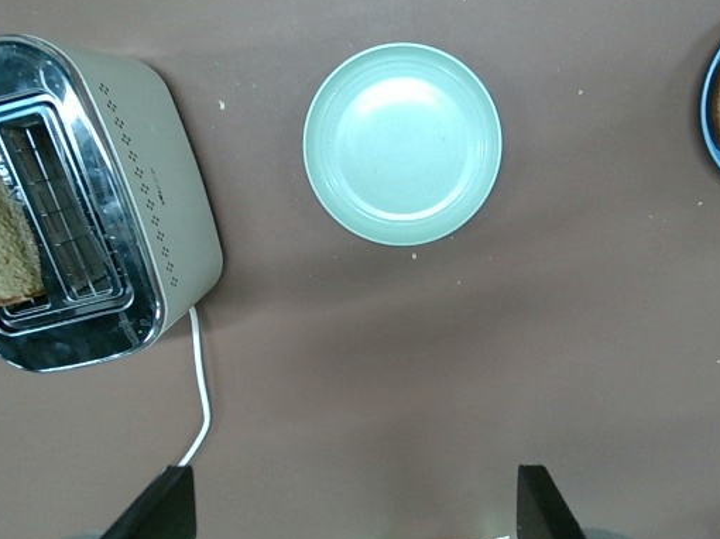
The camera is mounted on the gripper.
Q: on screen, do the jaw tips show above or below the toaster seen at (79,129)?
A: In the image, the jaw tips are below the toaster seen at (79,129).
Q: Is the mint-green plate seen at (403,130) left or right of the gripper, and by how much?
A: About 0.8 inches right.
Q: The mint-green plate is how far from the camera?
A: The depth is 22.0 inches.
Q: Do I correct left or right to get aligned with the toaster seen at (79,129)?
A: It's left for the toaster.
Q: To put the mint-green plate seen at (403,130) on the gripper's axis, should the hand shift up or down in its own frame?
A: The gripper should go up.
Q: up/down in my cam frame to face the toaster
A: Up, as the camera sees it.
